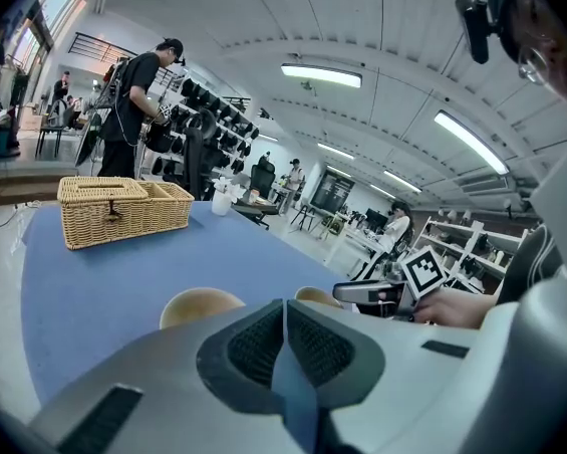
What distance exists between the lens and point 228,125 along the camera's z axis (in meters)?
2.516

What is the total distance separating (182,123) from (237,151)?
55.79 inches

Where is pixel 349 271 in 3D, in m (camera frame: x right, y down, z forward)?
(1.280, 0.868, 2.738)

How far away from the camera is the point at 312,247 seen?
3061 mm

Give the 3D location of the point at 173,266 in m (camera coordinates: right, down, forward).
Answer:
(-0.221, 0.080, 0.259)

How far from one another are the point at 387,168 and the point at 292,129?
3.249 m

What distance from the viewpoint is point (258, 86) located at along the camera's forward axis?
9.441ft

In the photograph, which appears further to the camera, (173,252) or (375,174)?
(375,174)

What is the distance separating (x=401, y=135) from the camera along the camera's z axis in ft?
7.585

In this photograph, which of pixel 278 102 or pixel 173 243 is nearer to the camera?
pixel 173 243

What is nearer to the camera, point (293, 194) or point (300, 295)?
point (300, 295)

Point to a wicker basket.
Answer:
(124,207)

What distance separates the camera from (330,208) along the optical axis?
14.793 feet

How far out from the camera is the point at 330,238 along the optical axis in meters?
4.242

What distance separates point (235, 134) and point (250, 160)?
2126mm

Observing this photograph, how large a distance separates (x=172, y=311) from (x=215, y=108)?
300.3 centimetres

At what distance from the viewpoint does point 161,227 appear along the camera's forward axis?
12.42 inches

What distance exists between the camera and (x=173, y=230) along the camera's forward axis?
353mm
